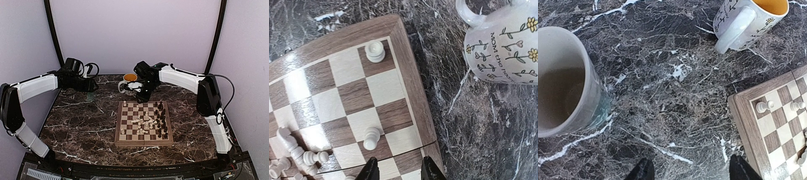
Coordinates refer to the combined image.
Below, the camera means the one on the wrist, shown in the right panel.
How far is the board at (747, 117) in front of your fingers, counting only the gripper's forward direction in metres? 0.14
How far is the grey cup at (555, 83) in front of your fingers, counting only the gripper's forward direction in metres? 0.10
How far is the mug at (749, 10) in front of your fingers, counting only the gripper's forward direction in metres? 0.16
Which way should the end effector shift to line up with the mug at (749, 10), left or right? right
How far should you strafe to line up with the board at (747, 117) in metres? Count right as positive. 0.09
